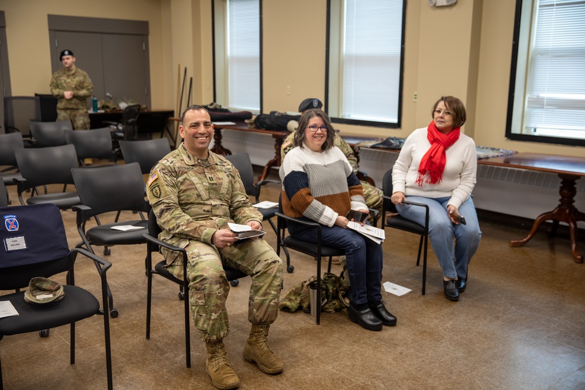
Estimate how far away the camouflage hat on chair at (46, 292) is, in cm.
236.3
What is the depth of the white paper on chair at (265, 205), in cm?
402.0
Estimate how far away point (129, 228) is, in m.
3.523
